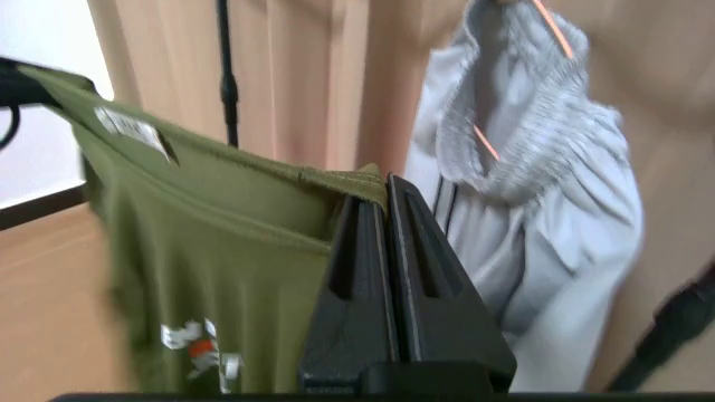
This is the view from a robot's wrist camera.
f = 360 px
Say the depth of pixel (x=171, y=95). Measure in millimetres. 999
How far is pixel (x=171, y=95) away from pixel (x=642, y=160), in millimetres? 1057
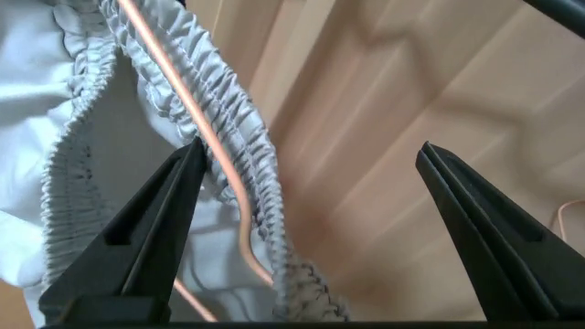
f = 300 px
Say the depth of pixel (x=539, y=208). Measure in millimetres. 476
